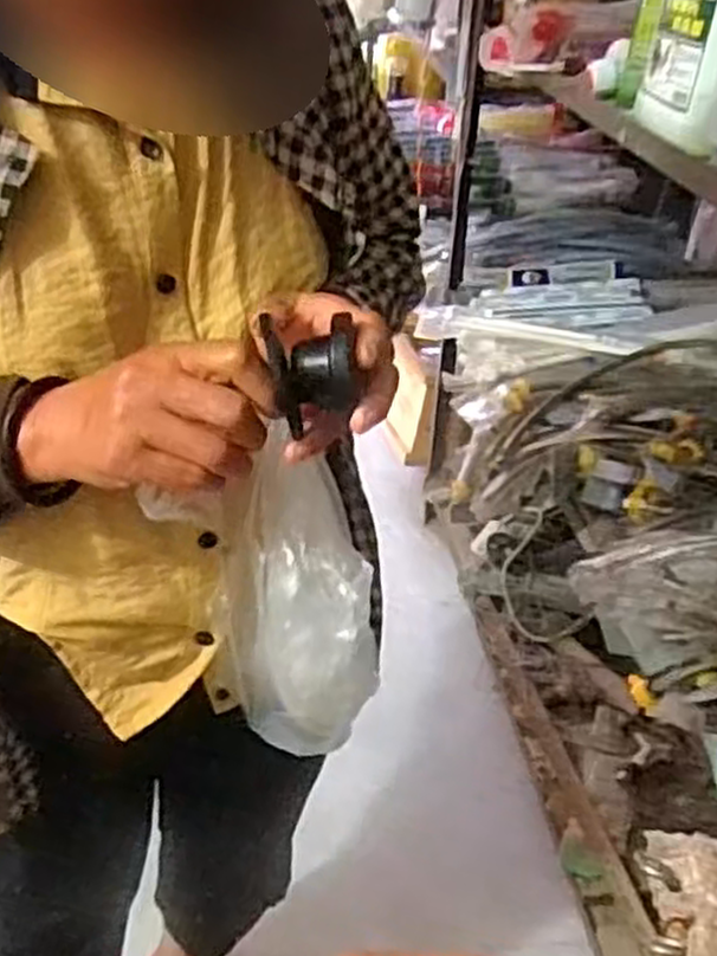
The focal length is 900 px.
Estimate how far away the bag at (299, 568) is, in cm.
59.0
